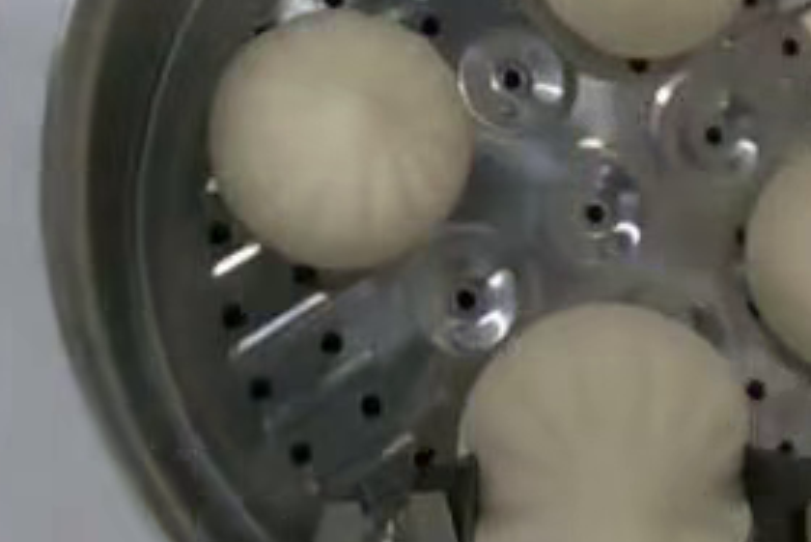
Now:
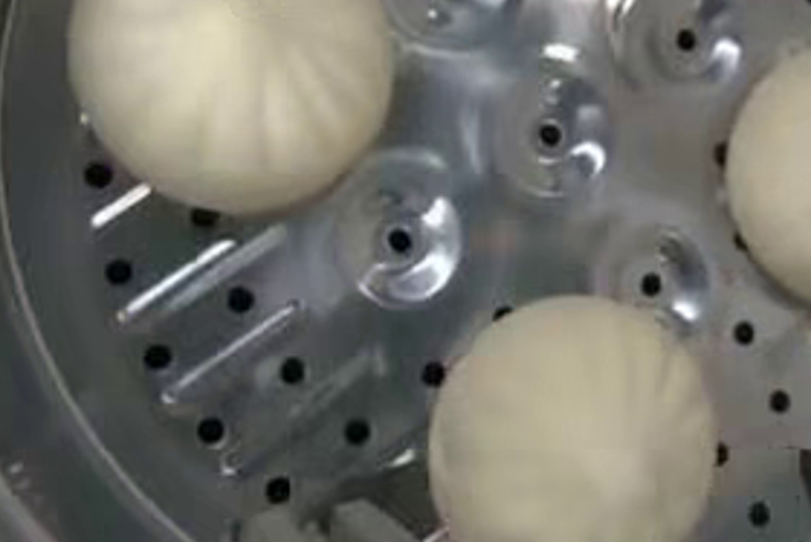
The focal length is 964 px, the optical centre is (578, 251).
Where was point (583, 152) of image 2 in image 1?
[623, 229]
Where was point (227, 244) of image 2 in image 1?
[321, 296]
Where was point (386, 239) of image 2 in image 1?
[455, 297]
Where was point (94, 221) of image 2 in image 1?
[214, 272]
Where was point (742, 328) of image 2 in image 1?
[754, 385]
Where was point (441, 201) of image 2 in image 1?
[502, 267]
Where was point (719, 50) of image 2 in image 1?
[740, 147]
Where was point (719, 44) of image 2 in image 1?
[740, 142]
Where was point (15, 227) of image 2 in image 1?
[154, 275]
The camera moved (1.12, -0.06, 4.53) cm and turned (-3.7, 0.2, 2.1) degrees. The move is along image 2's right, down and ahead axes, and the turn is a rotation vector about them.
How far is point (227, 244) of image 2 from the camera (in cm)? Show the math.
In image 1: (321, 296)
Lens distortion: small
Corrected for the turn = (321, 296) rotated by (3.7, -0.2, -2.1) degrees = (318, 243)
Disparity in x = 318 - 227 = 91 px
Pixels from centre = 318 - 578 = -260 px
Depth = (focal length * move right - pixels from centre * move ahead) / disparity = (964 * 1.12 - (-260) * 4.53) / 91 = (1079.68 - (-1177.8)) / 91 = 2257.48 / 91 = 24.8 cm
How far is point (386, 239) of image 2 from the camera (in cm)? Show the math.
In image 1: (455, 297)
Lens distortion: small
Corrected for the turn = (455, 297) rotated by (3.7, -0.2, -2.1) degrees = (452, 239)
Disparity in x = 452 - 386 = 66 px
Pixels from centre = 452 - 578 = -126 px
Depth = (focal length * move right - pixels from centre * move ahead) / disparity = (964 * 1.12 - (-126) * 4.53) / 66 = (1079.68 - (-570.78)) / 66 = 1650.46 / 66 = 25.0 cm
